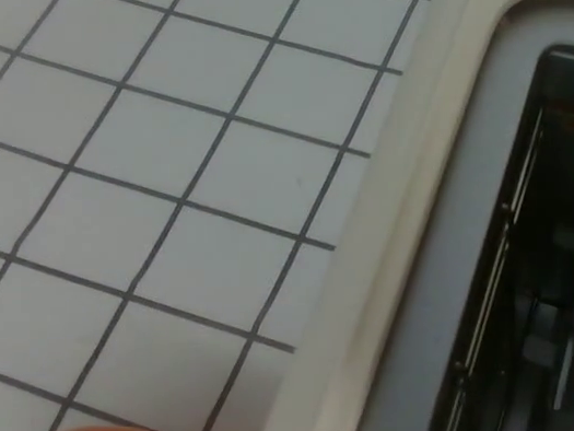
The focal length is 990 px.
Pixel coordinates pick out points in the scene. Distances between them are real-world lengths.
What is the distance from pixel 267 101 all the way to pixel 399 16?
7.2 centimetres

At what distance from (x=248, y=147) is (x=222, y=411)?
0.119m

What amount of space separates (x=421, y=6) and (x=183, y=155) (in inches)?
5.00

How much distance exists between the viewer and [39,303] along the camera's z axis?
418mm

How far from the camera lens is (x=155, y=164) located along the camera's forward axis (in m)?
0.445

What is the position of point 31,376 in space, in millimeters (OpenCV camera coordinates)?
(-95, 61, 404)

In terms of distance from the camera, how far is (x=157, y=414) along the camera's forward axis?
383 mm

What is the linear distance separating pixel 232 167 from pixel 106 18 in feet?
0.371

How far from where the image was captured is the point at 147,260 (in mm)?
422

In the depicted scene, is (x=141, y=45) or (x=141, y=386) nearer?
(x=141, y=386)

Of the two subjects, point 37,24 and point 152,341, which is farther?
point 37,24

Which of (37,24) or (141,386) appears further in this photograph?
(37,24)

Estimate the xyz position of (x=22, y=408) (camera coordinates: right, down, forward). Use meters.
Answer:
(-0.097, 0.072, 0.398)

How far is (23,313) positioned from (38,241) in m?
0.032

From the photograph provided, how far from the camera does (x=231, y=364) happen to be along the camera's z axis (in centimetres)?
38.4

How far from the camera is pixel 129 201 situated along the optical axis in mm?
437

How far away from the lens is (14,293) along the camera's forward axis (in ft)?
1.384

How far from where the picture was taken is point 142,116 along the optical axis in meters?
0.461

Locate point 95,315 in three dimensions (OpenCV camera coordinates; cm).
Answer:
(-7.4, 3.9, 41.3)

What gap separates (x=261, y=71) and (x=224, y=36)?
3.1 centimetres

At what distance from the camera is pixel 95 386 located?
1.306 feet
